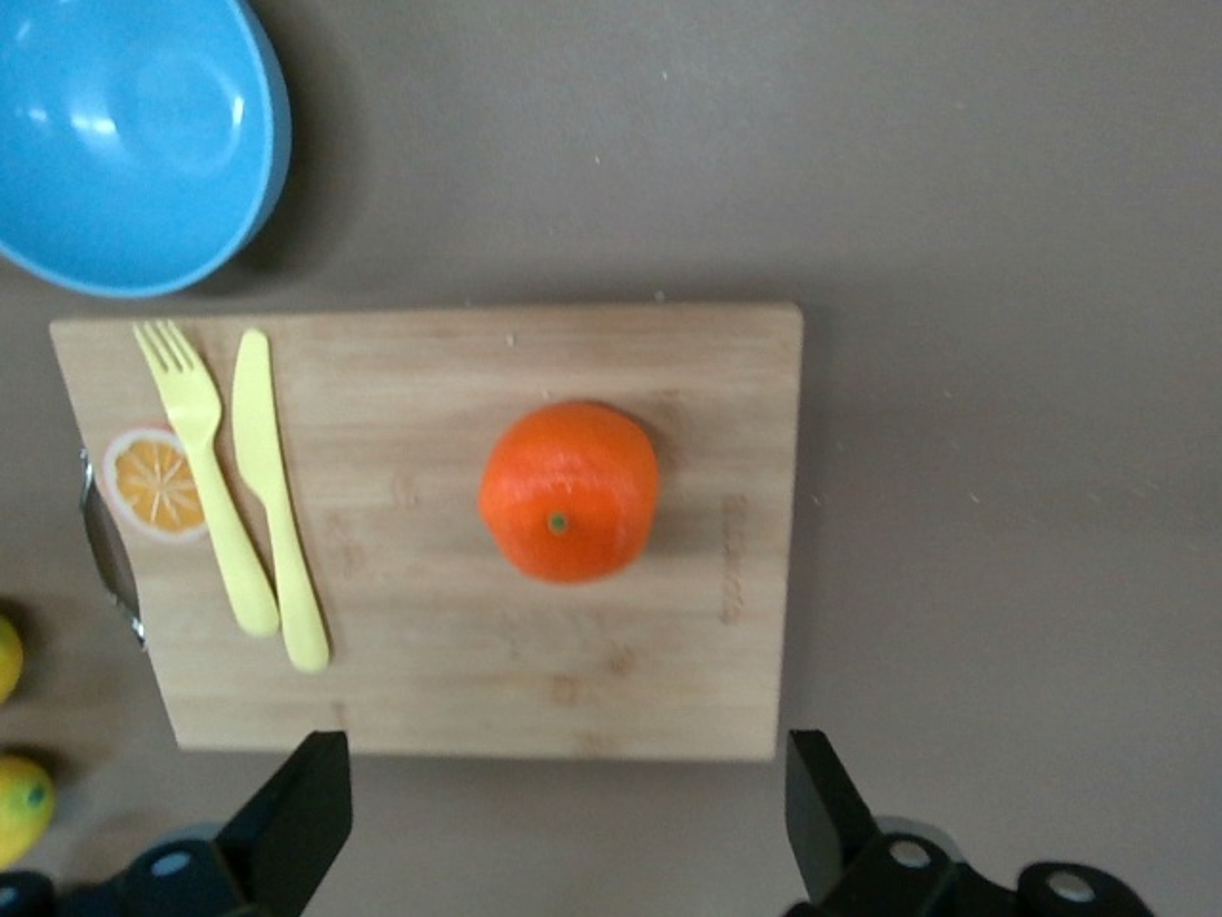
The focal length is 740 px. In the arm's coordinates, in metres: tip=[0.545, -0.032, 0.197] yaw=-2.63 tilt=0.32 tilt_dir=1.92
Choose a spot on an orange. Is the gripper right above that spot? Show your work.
Orange: pixel (569, 476)
Spot straight below the gripper: (607, 494)
Offset right in the picture ≈ -0.013 m
Offset up in the picture ≈ 0.007 m
Picture right, in the arm's axes = (cos(yaw), sin(yaw)) = (cos(-2.63), sin(-2.63)) = (-0.872, -0.490)
Picture up, in the arm's axes = (-sin(yaw), cos(yaw)) = (0.490, -0.872)
Move = offset right × picture right + offset up × picture up = -0.013 × (-0.872, -0.490) + 0.007 × (0.490, -0.872) = (0.015, 0.000) m
Goal = tip + move = (0.545, -0.032) + (0.015, 0.000) = (0.560, -0.032) m
Distance to move = √(0.015² + 0.000²) = 0.015 m
Lined up (within 0.02 m)? 0.015 < 0.02, so yes
